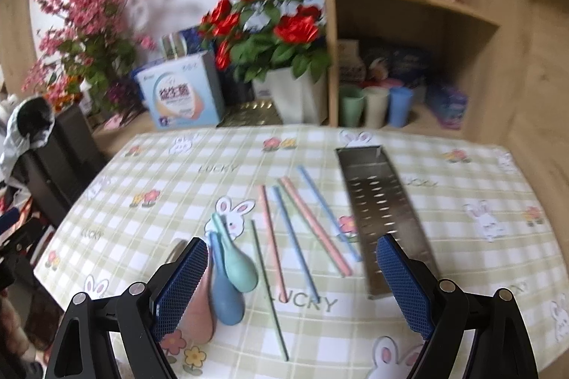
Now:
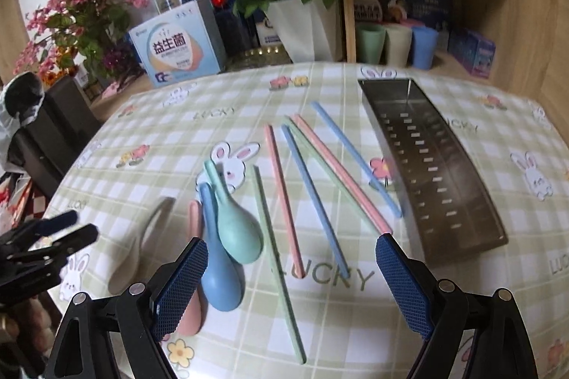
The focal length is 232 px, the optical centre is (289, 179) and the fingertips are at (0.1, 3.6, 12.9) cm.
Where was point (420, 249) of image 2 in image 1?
[368, 284]
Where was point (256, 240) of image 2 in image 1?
[253, 275]
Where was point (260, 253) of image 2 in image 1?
[256, 285]
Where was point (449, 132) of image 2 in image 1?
[405, 193]
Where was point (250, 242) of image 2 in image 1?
[249, 276]
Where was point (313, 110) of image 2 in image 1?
[298, 173]
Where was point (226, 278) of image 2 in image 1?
[232, 301]
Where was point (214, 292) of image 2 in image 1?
[223, 311]
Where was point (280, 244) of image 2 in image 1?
[270, 279]
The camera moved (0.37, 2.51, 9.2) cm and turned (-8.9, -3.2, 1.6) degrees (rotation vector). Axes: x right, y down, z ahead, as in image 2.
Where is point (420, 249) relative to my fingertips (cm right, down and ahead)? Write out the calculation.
Match in image 1: (368, 284)
Lens distortion: too large to triangulate
Depth by eye ≈ 15.7 cm
Right of the camera ≈ 10.4 cm
Down from the camera ≈ 5.6 cm
Offset = (right, down, depth) − fingertips = (10.4, 5.6, 15.7) − (0.1, 3.6, 12.9) = (10.3, 2.0, 2.8) cm
If I closed now, would that point be between the fingertips? no
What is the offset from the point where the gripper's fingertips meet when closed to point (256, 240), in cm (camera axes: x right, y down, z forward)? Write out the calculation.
Match in image 1: (253, 275)
Lens distortion: too large to triangulate
Depth by eye ≈ 21.7 cm
Right of the camera = (x − centre x) × depth / focal length = (256 − 289) × 21.7 / 232 = -3.1 cm
Down from the camera = (y − centre y) × depth / focal length = (240 − 179) × 21.7 / 232 = 5.7 cm
Offset = (right, down, depth) − fingertips = (-3.1, 5.7, 21.7) − (0.1, 3.6, 12.9) = (-3.2, 2.1, 8.8) cm
If I closed now, would that point be between the fingertips? no
